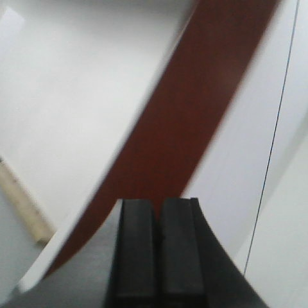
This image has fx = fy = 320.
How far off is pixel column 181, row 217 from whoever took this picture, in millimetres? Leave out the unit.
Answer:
99
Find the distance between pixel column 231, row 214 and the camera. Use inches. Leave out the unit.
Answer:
59.5
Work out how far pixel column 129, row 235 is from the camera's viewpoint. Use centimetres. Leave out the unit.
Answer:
9.3
